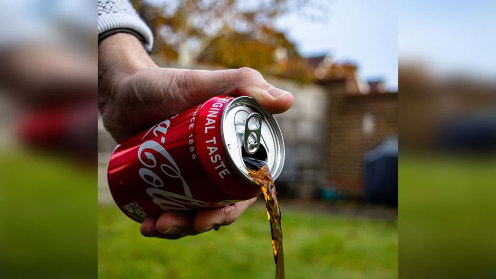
For a two-finger grasp, how wide is the coca-cola can located at (x=196, y=159)? No need to be exact.
About 6 centimetres.
What would the can lid located at (x=251, y=136) measure tip to tip? No need to be exact.
About 5 centimetres.
How far does the coca-cola can located at (x=196, y=159) extend at its longest? No need to be exact.
About 11 centimetres.
